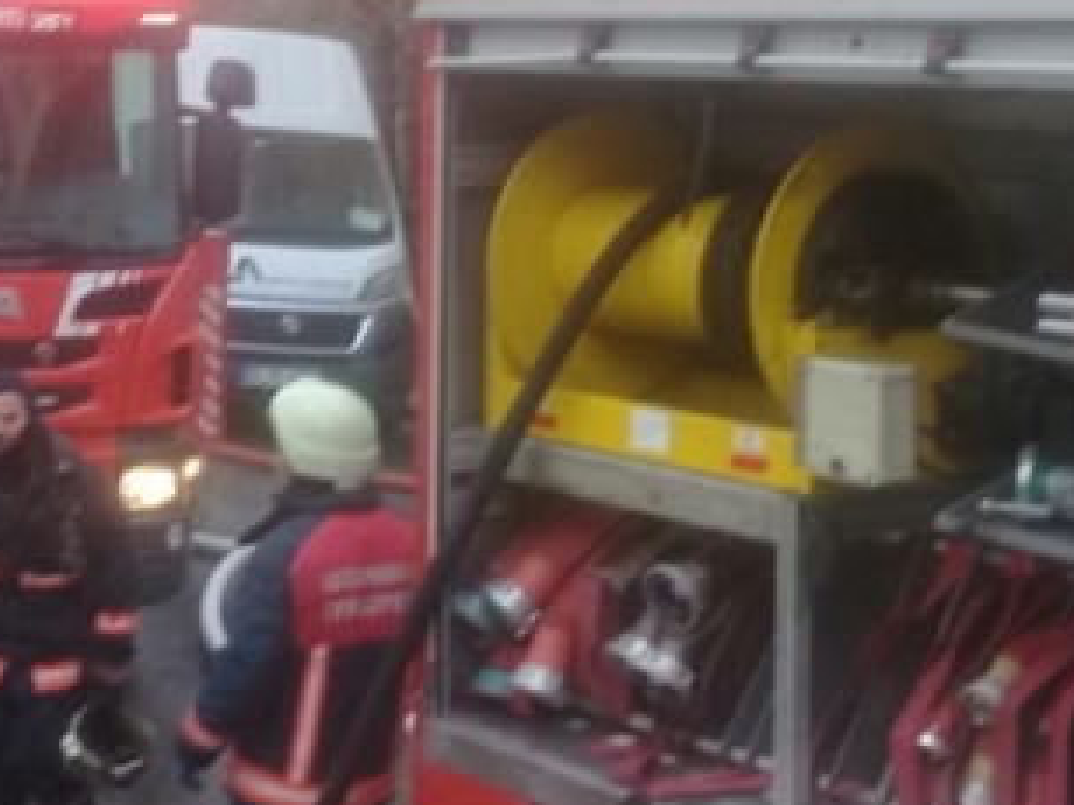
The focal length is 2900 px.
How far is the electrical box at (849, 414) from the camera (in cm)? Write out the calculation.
Edge pixels: (858, 358), (858, 487)
Physical size ≈ 20.9 cm
Size in the image = 487 - 358 = 129 px
Depth = focal length × physical size / size in the image = 2900 × 20.9 / 129 = 469.8 cm
